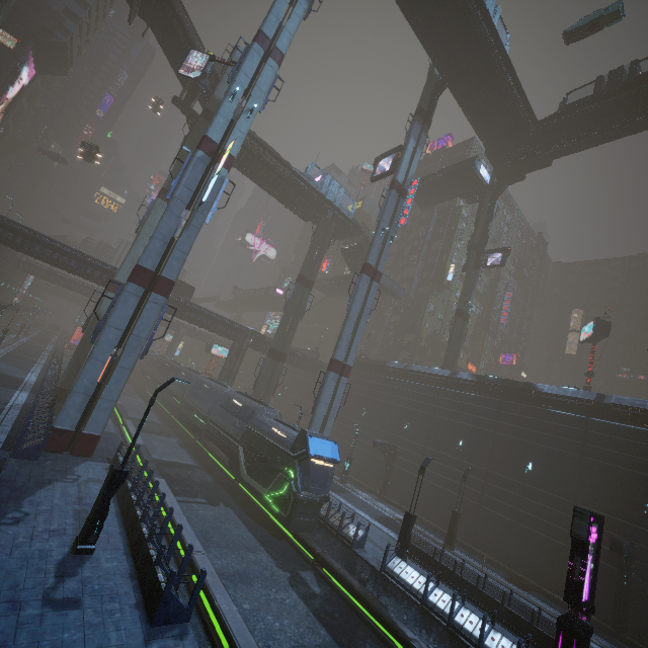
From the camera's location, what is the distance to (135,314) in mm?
18094

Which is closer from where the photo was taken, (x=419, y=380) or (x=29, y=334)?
(x=419, y=380)

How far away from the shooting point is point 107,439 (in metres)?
20.3

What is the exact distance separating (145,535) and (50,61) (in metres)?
76.8

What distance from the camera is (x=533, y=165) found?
38500 millimetres

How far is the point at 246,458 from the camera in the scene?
22.0 meters

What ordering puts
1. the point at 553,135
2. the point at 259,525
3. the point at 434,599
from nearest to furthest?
1. the point at 434,599
2. the point at 259,525
3. the point at 553,135

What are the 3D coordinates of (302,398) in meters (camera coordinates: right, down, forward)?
(-3.30, 11.29, 49.16)

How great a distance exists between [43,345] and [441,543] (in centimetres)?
6489

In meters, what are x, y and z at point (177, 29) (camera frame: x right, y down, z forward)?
(-13.54, -27.22, 29.98)

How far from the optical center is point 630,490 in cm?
2084

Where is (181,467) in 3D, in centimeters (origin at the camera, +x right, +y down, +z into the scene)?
(-1032, 1040, 2352)

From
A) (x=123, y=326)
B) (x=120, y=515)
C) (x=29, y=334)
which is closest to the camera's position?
(x=120, y=515)

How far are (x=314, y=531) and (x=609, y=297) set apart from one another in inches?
3513

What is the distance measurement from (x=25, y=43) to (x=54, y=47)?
13.3 feet

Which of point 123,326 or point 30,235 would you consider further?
point 30,235

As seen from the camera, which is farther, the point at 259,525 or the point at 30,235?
the point at 30,235

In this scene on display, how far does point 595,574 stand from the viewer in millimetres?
12461

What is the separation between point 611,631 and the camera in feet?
60.3

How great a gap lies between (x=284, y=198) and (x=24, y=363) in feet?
110

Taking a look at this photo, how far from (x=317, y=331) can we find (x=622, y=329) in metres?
67.9

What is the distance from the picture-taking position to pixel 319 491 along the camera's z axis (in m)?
18.4

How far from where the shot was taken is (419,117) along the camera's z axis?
3253 cm
